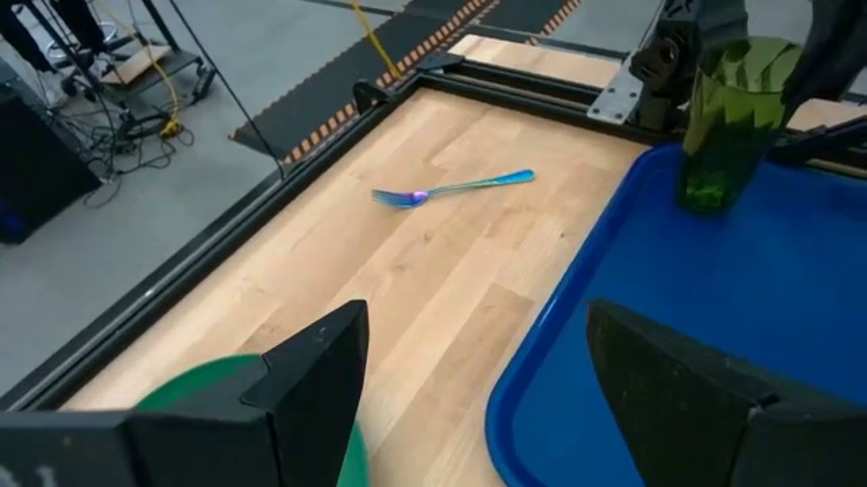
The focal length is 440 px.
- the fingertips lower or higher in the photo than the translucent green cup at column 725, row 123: Lower.
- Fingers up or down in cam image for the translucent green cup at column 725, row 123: Up.
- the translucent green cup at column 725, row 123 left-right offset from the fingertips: Right: 247 mm.
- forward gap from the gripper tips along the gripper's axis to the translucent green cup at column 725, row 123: 308 mm.
